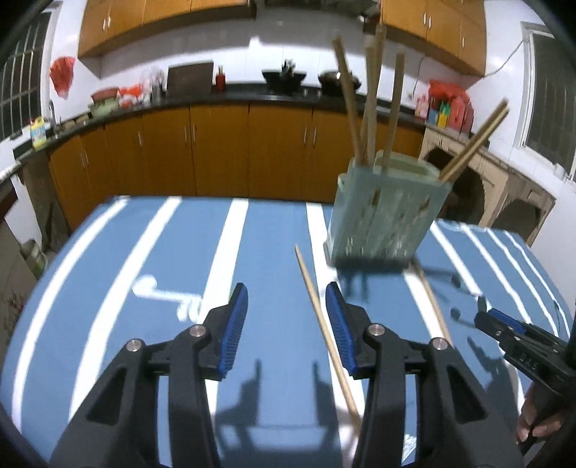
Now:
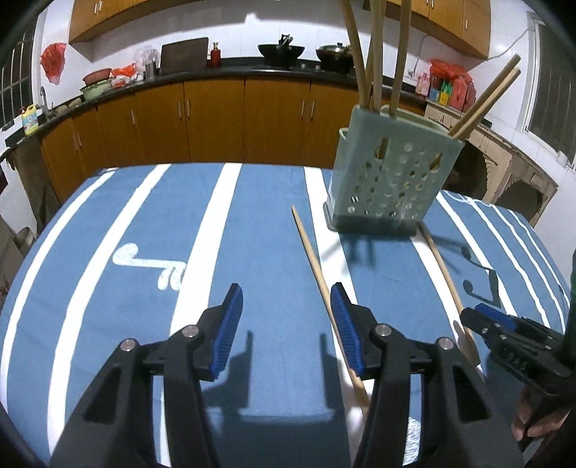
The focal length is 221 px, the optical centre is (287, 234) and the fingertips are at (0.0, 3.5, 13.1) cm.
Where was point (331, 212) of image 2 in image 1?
[330, 251]
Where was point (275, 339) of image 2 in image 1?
[279, 364]
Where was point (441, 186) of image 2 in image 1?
[432, 221]
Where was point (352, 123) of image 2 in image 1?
[348, 177]
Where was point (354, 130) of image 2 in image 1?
[350, 183]
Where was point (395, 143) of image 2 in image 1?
[386, 191]
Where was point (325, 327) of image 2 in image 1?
[323, 356]
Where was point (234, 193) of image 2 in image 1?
[242, 231]
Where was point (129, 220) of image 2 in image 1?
[146, 253]
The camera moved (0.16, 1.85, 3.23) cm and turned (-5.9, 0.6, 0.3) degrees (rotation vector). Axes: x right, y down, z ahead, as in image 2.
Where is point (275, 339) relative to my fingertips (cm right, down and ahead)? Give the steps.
In image 1: (279, 364)
Lens distortion: too large to triangulate
Estimated depth ≈ 15.8 cm
Right of the camera ≈ -0.9 cm
Down from the camera ≈ 8.1 cm
Offset = (right, down, depth) - fingertips = (-0.9, 8.1, 15.8) - (0.0, 3.5, 13.1) = (-0.9, 4.6, 2.7) cm
Between the fingers? no
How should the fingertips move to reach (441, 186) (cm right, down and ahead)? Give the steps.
In image 1: (432, 221)
Lens distortion: too large to triangulate
Estimated depth ≈ 20.9 cm
Right of the camera ≈ 18.0 cm
Down from the camera ≈ -5.6 cm
Offset = (right, down, depth) - fingertips = (18.0, -5.6, 20.9) - (0.0, 3.5, 13.1) = (18.0, -9.1, 7.8) cm
Between the fingers? no
